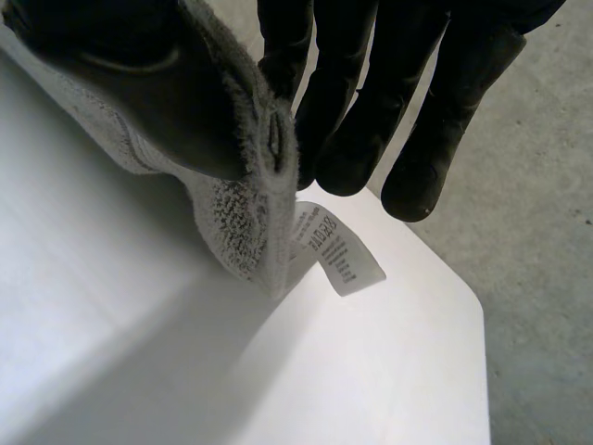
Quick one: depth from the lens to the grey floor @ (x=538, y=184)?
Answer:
0.579 meters
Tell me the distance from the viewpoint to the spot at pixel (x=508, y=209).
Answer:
0.609 meters
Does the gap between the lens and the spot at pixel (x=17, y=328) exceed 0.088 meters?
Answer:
yes
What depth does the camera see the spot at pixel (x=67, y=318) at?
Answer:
0.223 meters
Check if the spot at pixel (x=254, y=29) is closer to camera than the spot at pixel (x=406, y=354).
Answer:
no
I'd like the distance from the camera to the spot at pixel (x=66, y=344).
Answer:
0.214 meters
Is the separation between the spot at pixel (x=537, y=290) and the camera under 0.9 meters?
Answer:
yes
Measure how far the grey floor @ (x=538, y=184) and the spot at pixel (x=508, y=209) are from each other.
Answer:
0.058 meters
